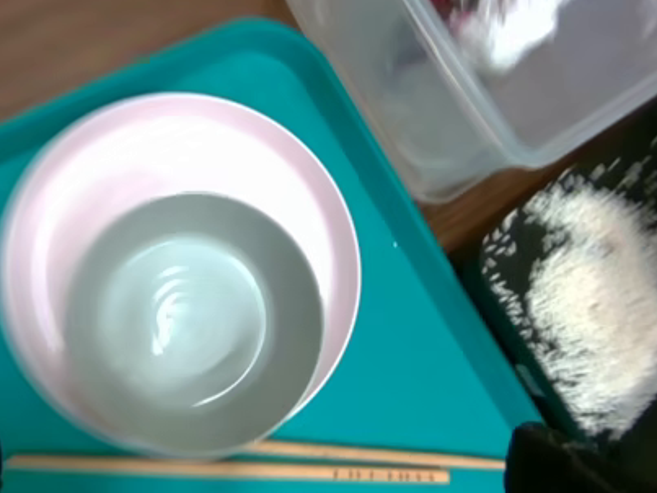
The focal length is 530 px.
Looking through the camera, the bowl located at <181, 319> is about 0.276 meters away.
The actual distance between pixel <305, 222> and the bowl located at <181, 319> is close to 0.090 meters.
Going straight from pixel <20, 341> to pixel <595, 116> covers 0.300 meters.
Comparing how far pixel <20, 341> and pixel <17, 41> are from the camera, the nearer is pixel <20, 341>.
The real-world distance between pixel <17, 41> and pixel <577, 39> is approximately 0.389 meters.
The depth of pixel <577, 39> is 0.424 meters.
